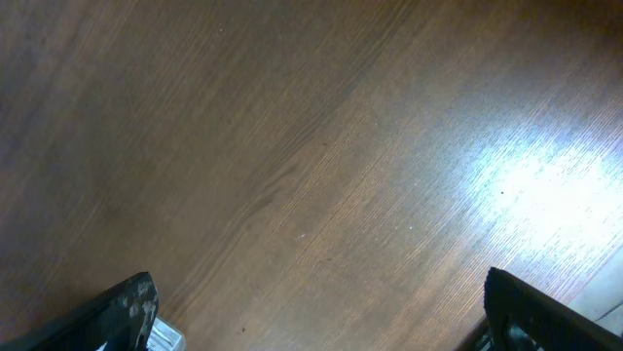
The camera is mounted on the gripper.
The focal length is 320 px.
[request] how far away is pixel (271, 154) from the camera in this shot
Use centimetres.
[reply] roughly 39.8 centimetres
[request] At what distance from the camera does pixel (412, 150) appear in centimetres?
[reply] roughly 38.8 centimetres
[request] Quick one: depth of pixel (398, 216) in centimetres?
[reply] roughly 39.7 centimetres
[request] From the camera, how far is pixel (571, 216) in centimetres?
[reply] roughly 38.5 centimetres
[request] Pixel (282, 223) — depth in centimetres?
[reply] roughly 40.6 centimetres
